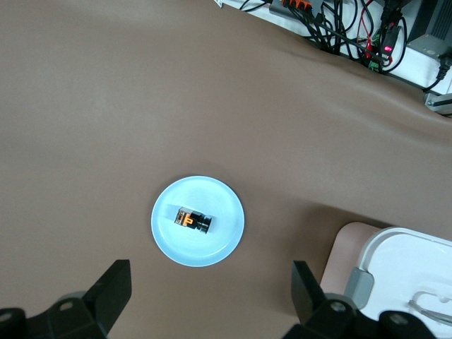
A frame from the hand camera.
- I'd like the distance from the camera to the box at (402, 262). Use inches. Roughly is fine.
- ~18 inches
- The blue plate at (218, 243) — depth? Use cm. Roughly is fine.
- ~57 centimetres
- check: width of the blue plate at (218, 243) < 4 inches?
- no
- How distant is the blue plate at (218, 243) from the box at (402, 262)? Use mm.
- ~331 millimetres
